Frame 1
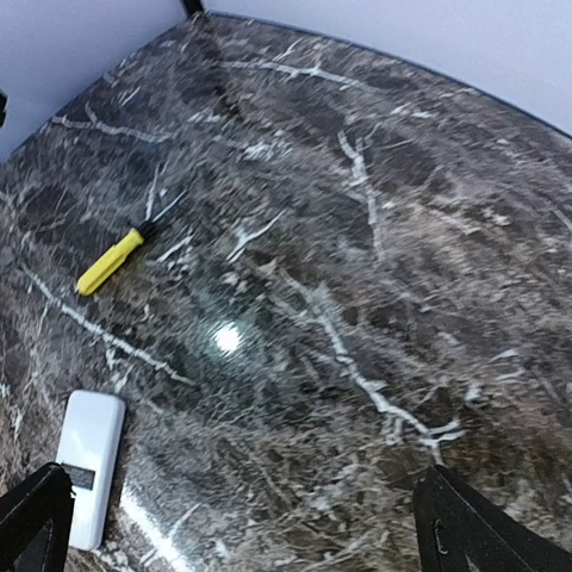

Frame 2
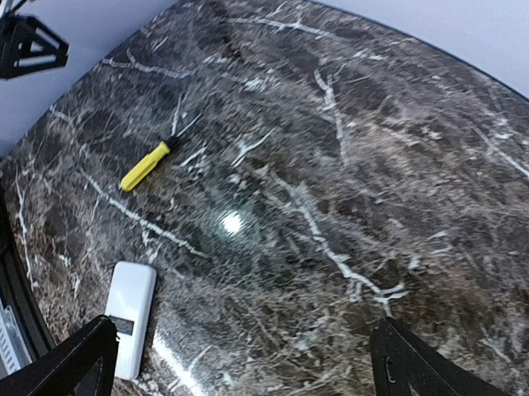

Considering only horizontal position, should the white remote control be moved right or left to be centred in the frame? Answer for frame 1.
Right.
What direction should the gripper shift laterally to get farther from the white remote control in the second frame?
Right.
